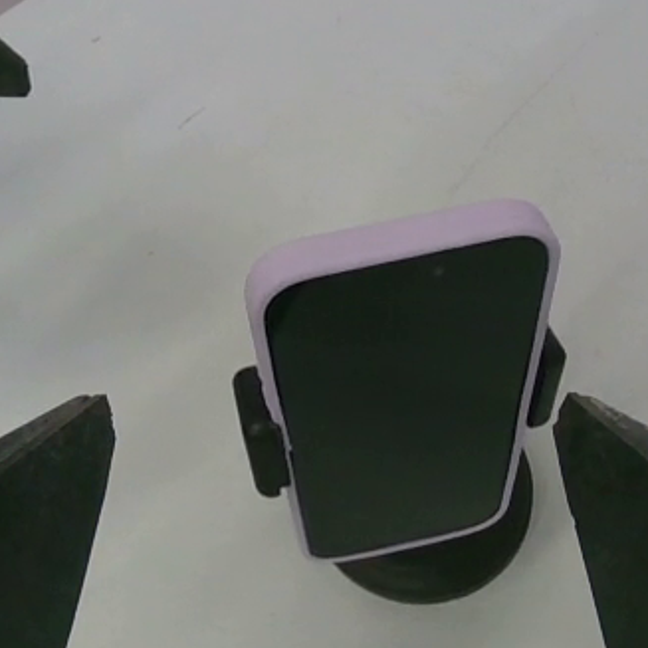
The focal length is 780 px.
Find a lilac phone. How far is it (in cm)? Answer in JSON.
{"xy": [397, 329], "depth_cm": 19.5}
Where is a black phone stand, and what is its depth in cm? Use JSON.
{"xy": [436, 573], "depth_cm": 36.1}
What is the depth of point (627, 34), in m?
0.554
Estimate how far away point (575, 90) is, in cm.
53.2
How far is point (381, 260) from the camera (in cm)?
17.8
